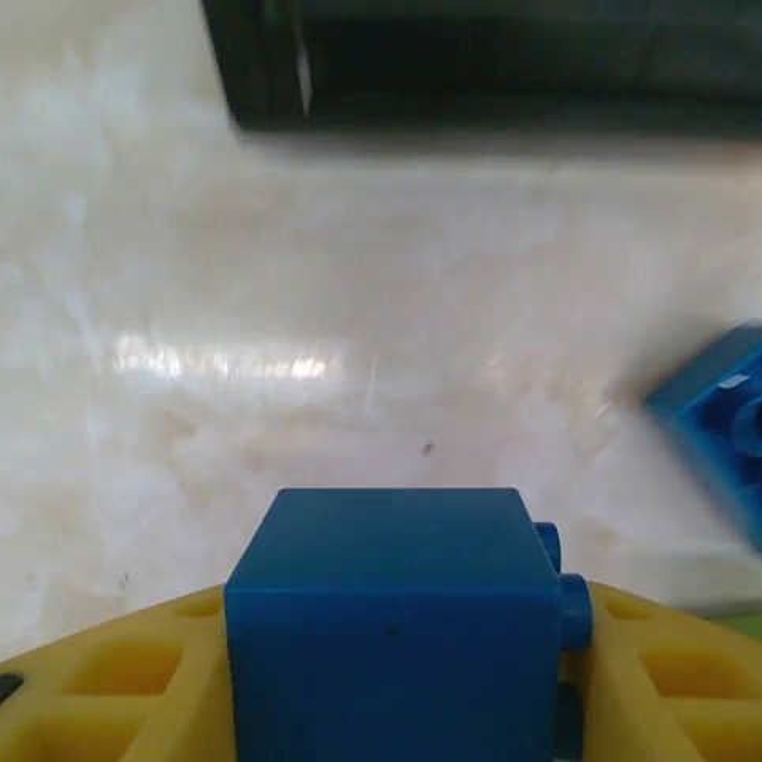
Going sideways, which direction moves the gripper toward the black bin at (x=529, y=64): right or left?

right

Which side of the black bin at (x=529, y=64) is the blue brick at (x=394, y=619) on in the image, left or right?

left

The black bin at (x=529, y=64) is the goal; which way does the blue brick at (x=394, y=619) move relative to the camera: farther or closer?

farther

To be placed on the blue brick at (x=394, y=619), does the black bin at (x=529, y=64) have to go down or up in the frame?

down

